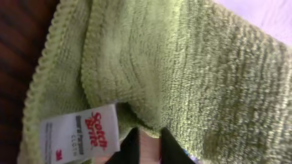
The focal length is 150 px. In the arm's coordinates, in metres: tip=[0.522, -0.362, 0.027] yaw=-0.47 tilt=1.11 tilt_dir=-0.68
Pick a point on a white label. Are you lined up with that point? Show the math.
White label: at (79, 134)
Spot straight below the gripper: (139, 132)
Offset right in the picture ≈ -0.029 m
Offset up in the picture ≈ 0.026 m
Picture right, in the arm's axes = (cos(yaw), sin(yaw)) = (cos(-0.47), sin(-0.47)) = (0.892, -0.453)
Picture up, in the arm's axes = (-sin(yaw), cos(yaw)) = (0.453, 0.892)
Move = offset right × picture right + offset up × picture up = -0.029 × (0.892, -0.453) + 0.026 × (0.453, 0.892) = (-0.014, 0.036) m
New position = tip + move = (0.522, -0.362) + (-0.014, 0.036) = (0.508, -0.326) m
Distance to move = √((-0.014)² + 0.036²) = 0.039 m
Lined up (within 0.02 m)? 0.039 ≥ 0.02, so no
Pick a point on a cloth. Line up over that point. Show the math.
Cloth: at (182, 59)
Spot straight below the gripper: (139, 132)
Offset right in the picture ≈ 0.046 m
Offset up in the picture ≈ 0.033 m
Picture right, in the arm's axes = (cos(yaw), sin(yaw)) = (cos(-0.47), sin(-0.47)) = (0.892, -0.453)
Picture up, in the arm's axes = (-sin(yaw), cos(yaw)) = (0.453, 0.892)
Move = offset right × picture right + offset up × picture up = 0.046 × (0.892, -0.453) + 0.033 × (0.453, 0.892) = (0.056, 0.009) m
New position = tip + move = (0.522, -0.362) + (0.056, 0.009) = (0.578, -0.353) m
Distance to move = √(0.056² + 0.009²) = 0.057 m
Lined up already (within 0.02 m)? 0.057 ≥ 0.02, so no
